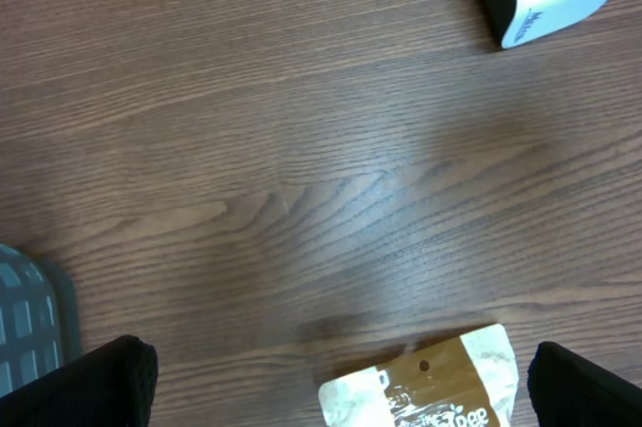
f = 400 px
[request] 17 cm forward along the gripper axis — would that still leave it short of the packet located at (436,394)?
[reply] No.
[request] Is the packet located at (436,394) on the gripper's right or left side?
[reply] Right.
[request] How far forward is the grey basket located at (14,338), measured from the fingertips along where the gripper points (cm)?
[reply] Roughly 10.6 cm.
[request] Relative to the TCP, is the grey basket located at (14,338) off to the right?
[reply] No.
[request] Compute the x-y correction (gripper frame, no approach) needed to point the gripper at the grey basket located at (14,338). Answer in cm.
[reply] 19.2 cm left, 9.3 cm down.
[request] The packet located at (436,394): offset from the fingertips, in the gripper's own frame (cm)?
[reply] 6.8 cm right, 15.5 cm down, 11.9 cm forward.
